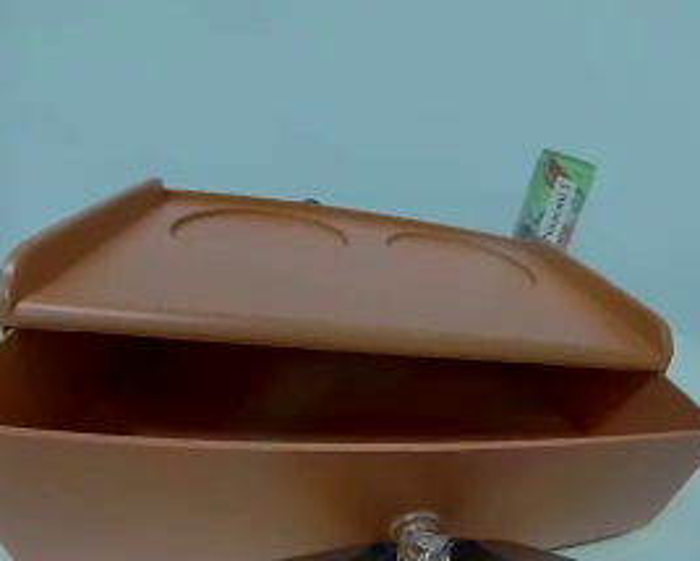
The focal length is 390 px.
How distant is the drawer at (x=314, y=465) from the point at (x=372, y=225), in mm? I get 139 millimetres.
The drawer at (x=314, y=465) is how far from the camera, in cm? I'd estimate 9.7 centimetres.
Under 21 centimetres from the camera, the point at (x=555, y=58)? No.
